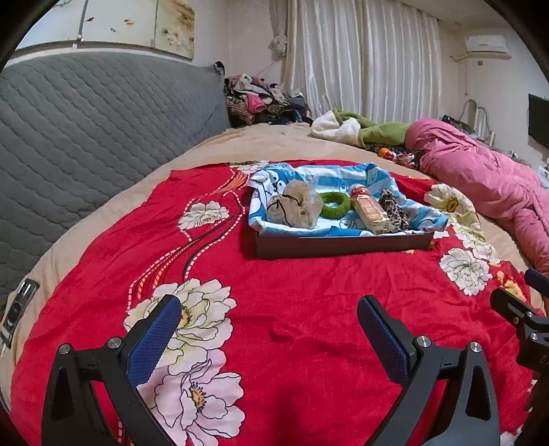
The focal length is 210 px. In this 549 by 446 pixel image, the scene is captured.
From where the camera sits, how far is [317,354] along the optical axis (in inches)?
6.68

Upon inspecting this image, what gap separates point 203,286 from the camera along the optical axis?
0.237 metres

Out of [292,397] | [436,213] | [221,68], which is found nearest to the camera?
[292,397]

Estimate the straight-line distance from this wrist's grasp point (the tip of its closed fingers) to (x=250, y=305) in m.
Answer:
0.100

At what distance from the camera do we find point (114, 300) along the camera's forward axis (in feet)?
0.666

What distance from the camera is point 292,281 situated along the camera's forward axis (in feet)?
0.835

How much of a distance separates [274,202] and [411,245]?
23.8cm

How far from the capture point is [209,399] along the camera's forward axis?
0.433ft

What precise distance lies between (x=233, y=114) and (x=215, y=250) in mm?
1664

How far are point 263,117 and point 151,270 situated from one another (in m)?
1.780

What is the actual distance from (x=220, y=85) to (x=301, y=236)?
5.521 ft

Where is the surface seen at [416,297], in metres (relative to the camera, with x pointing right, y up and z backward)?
(0.180, -0.078, -0.210)

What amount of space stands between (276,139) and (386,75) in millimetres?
2234

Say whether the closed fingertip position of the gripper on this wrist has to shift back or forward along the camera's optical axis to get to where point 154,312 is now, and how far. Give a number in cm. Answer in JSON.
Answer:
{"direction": "back", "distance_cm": 4.4}

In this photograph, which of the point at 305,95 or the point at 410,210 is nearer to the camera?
the point at 410,210

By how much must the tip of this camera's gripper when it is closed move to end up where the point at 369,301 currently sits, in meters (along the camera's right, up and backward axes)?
(0.052, 0.000, 0.031)

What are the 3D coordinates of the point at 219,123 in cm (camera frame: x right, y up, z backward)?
(-38.2, 82.7, -138.7)

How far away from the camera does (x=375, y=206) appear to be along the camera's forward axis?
0.326 metres

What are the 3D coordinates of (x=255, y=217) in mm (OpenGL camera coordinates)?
(-23, 26, -310)

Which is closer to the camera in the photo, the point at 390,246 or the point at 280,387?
the point at 280,387

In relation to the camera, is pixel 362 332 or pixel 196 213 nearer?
pixel 362 332

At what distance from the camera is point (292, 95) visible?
7.107ft

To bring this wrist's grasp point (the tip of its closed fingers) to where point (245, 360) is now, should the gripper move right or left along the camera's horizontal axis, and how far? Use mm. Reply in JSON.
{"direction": "left", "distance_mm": 23}

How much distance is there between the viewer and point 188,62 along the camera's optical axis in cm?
117.9

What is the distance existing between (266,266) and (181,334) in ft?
0.457

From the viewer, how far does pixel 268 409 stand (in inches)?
5.08

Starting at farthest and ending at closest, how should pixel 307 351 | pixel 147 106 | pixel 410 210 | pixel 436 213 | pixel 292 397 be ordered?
pixel 147 106 > pixel 410 210 > pixel 436 213 > pixel 307 351 > pixel 292 397
